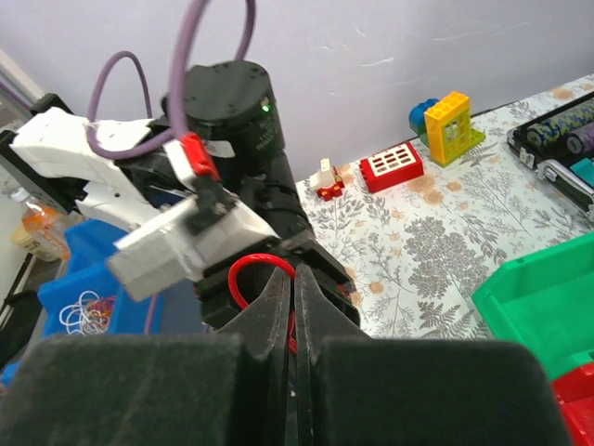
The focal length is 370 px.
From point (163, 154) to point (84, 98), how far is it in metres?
0.479

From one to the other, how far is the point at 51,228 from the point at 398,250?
726 mm

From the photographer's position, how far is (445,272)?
51.4 centimetres

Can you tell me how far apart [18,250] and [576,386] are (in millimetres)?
2787

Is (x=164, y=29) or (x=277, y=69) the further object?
(x=277, y=69)

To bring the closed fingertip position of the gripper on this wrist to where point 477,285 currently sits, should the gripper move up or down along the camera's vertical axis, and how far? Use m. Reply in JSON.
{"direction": "down", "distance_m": 0.059}

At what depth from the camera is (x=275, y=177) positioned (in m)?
0.258

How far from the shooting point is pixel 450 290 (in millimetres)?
495

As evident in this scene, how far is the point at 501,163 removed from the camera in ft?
1.955

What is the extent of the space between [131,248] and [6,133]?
342 millimetres

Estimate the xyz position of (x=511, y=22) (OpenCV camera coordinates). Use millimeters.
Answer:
(369, -351, 620)

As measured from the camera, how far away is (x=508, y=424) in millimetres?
29

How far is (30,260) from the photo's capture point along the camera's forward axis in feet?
7.599

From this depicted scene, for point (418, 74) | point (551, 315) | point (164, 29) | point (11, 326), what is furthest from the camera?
point (11, 326)

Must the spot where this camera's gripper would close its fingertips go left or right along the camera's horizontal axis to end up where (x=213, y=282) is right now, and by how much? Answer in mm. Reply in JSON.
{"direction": "left", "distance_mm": 46}

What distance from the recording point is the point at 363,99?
0.703 m

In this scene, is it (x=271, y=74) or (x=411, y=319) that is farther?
(x=271, y=74)

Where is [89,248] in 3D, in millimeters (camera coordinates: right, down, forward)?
(-439, 45, 764)

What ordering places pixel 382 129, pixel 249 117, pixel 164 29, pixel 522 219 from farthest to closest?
pixel 382 129, pixel 164 29, pixel 522 219, pixel 249 117

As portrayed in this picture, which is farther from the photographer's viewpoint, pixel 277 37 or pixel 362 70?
pixel 362 70

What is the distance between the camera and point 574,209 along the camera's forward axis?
1.647 ft

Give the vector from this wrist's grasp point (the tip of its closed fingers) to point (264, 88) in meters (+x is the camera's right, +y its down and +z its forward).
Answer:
(-0.018, -0.098, 0.058)

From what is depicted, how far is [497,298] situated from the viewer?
444mm

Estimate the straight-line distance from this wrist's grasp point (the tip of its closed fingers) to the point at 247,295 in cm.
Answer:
6.4

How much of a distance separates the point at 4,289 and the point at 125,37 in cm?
222.2

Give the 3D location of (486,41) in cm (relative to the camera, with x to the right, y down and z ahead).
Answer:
(33.8, -33.1, 64.3)

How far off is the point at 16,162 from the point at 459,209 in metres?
0.586
